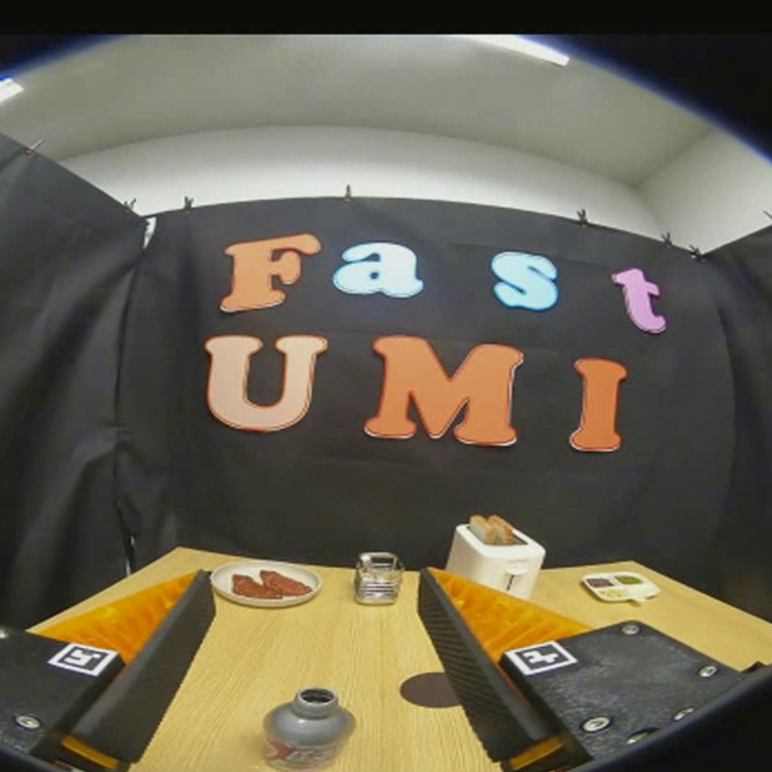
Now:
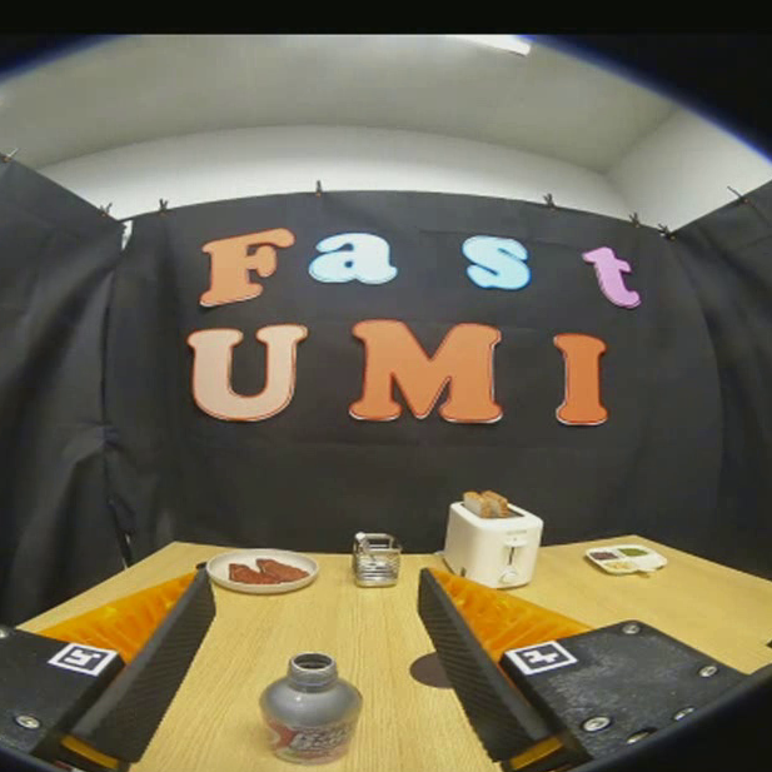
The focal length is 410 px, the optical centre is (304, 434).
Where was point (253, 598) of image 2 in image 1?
[255, 611]
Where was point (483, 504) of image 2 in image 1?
[488, 530]
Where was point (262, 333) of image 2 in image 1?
[281, 343]
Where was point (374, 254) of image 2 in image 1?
[401, 266]
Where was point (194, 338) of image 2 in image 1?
[212, 344]
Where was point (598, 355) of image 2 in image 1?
[618, 382]
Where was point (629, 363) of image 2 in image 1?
[648, 391]
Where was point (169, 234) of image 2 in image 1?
[192, 234]
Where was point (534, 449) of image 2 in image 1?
[545, 474]
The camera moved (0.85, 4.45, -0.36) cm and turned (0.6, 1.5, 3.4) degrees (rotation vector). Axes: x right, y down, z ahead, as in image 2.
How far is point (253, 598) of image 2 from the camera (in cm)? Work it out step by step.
In image 1: (255, 611)
Lens distortion: too large to triangulate
Depth by eye ≈ 65.3 cm
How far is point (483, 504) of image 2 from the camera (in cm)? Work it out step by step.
In image 1: (488, 530)
Lens distortion: too large to triangulate
Depth by eye ≈ 71.6 cm
